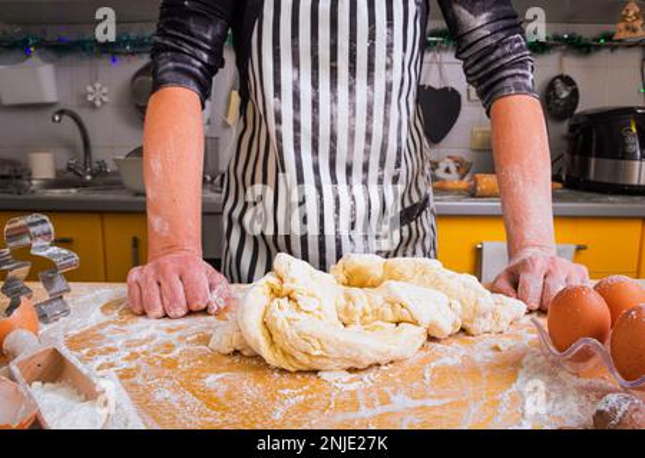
the raw dough at column 353, row 314 length estimate: 296 millimeters.
